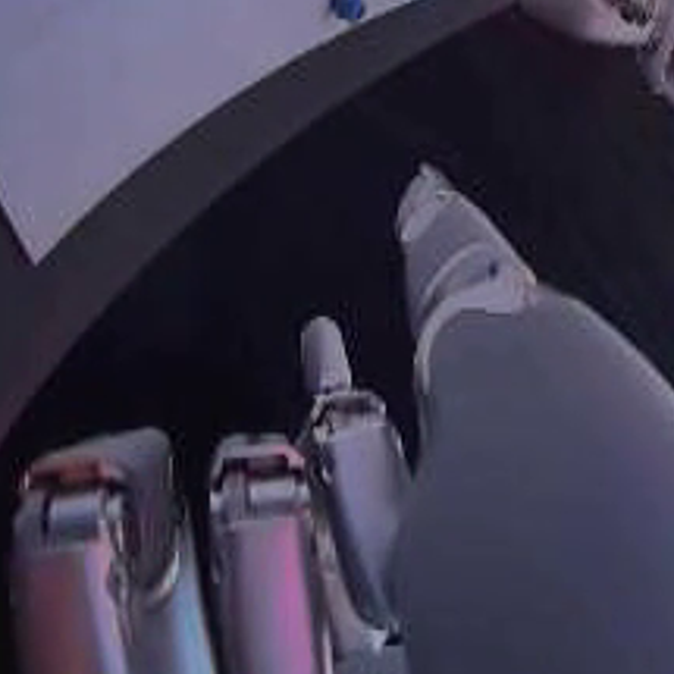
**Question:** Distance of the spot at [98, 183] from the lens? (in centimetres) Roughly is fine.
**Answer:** 22 centimetres

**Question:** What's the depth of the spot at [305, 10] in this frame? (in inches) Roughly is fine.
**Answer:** 10 inches

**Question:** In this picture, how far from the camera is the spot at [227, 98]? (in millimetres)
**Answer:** 267 millimetres

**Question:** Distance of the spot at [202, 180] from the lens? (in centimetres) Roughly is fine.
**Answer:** 33 centimetres

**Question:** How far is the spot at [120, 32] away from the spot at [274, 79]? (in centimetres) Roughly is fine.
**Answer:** 17 centimetres

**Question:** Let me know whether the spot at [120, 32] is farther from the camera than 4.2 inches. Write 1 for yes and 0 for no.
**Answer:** 1

